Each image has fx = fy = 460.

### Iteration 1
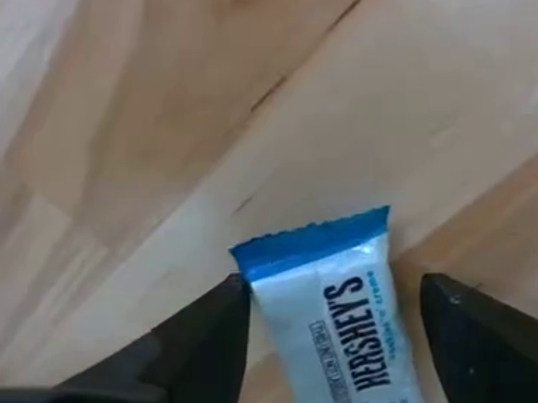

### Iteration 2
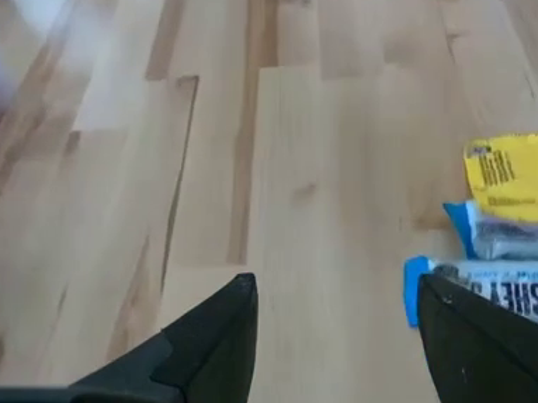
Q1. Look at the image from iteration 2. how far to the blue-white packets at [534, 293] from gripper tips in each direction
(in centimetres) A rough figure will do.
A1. 9 cm to the right; 5 cm down; 8 cm forward.

